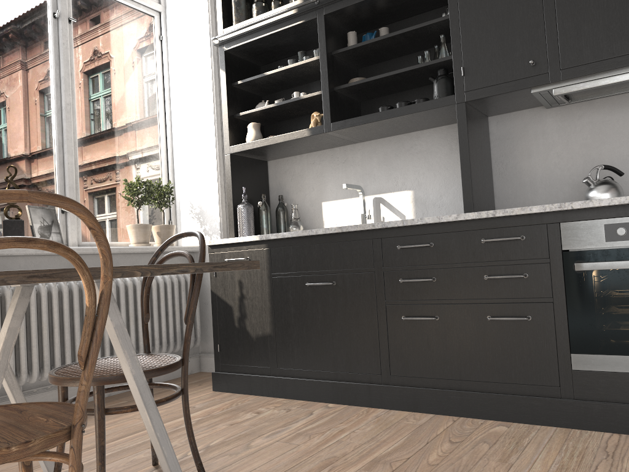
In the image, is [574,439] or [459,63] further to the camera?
[459,63]

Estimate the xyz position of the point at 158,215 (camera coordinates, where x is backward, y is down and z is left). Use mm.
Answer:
(-4236, -197, 1211)

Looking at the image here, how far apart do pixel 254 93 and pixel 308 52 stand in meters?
0.47

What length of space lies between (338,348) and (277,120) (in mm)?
1729

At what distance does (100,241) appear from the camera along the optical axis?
1114 mm

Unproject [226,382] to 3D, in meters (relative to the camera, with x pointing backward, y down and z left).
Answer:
(-3.36, 0.88, 0.54)

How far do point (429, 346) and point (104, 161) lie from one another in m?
2.61

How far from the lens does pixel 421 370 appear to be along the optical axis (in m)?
2.67

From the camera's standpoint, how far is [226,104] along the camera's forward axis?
3.66m

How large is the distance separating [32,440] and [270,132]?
3.12 m

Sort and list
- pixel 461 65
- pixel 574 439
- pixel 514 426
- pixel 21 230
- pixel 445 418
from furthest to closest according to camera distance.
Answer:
pixel 21 230 → pixel 461 65 → pixel 445 418 → pixel 514 426 → pixel 574 439

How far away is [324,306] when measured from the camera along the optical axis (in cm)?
299

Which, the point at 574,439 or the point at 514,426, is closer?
the point at 574,439

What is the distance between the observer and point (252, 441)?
2.38 m

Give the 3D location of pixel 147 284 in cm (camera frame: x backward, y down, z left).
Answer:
(-217, 18, 67)

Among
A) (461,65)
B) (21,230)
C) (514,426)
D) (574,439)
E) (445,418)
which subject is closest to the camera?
(574,439)

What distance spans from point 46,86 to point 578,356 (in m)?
3.46

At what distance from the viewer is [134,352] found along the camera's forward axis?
154 cm

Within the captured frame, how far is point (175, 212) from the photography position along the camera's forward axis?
4321mm

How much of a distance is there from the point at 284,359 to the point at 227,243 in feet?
2.60

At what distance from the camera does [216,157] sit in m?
4.09

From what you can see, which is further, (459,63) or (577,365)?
(459,63)

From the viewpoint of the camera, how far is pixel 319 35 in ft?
10.7
